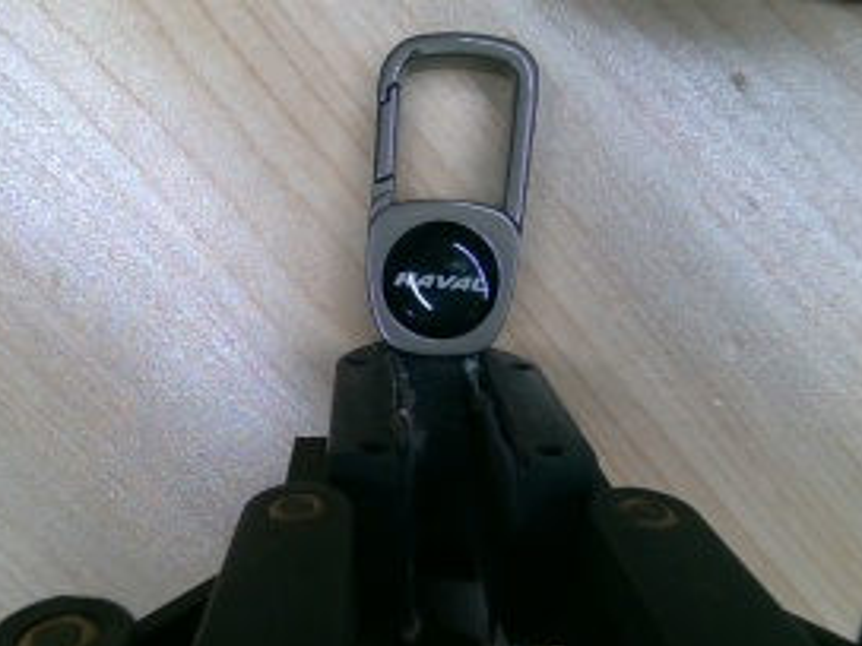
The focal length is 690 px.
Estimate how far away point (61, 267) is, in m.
0.104
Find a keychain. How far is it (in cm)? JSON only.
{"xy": [438, 239], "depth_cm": 7.9}
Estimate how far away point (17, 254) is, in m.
0.103
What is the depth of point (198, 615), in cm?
7.0
